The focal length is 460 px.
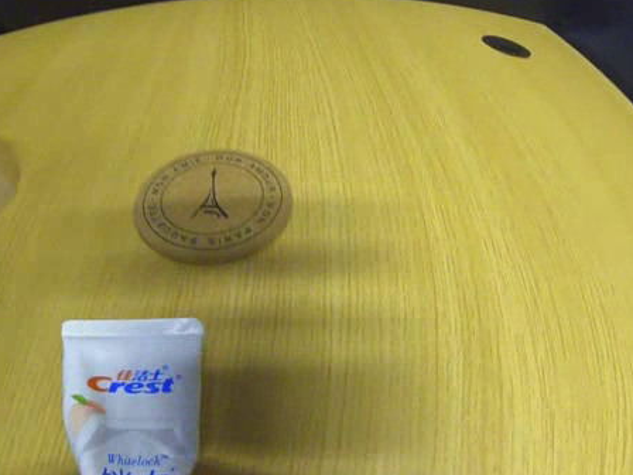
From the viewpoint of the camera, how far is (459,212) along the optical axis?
0.907ft

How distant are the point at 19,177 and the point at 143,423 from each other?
269mm

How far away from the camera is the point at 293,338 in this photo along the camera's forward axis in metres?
0.217

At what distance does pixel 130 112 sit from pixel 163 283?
198 millimetres

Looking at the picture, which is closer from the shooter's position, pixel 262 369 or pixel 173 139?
pixel 262 369

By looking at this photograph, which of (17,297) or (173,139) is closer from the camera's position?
(17,297)

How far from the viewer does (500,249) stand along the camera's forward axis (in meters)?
0.260

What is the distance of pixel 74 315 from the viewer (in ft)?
0.706

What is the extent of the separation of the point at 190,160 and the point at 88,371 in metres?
0.213

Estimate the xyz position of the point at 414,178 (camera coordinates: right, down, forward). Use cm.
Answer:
(6.7, -4.3, 29.4)

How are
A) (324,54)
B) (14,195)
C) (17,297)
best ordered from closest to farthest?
(17,297) → (14,195) → (324,54)

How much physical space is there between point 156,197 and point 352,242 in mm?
128

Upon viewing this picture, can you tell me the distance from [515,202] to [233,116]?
21.4cm

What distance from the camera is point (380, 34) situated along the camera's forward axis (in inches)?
17.24

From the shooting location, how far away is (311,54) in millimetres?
403

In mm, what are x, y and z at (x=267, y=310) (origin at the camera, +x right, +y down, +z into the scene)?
(-24, 41, 226)

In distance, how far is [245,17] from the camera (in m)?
0.468

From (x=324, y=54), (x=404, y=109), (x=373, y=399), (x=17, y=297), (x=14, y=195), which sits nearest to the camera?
(x=373, y=399)

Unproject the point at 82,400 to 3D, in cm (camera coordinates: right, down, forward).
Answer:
(-6.6, 5.5, 11.2)

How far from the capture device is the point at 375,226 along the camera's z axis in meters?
0.266

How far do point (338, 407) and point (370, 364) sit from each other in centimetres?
2.9

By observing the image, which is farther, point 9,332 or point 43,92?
point 43,92

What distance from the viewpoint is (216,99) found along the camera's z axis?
1.156ft
